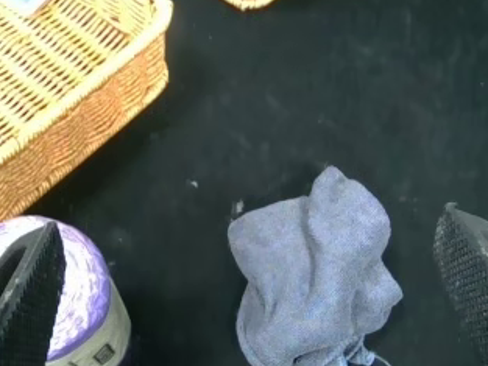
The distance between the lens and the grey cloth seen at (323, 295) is 26.6 centimetres.
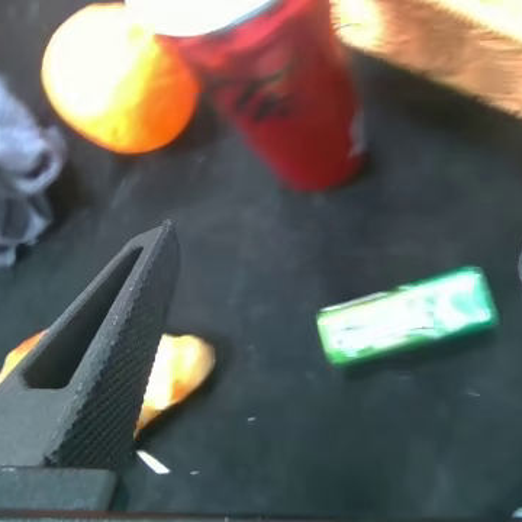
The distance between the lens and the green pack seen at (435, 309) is 22.2 centimetres.
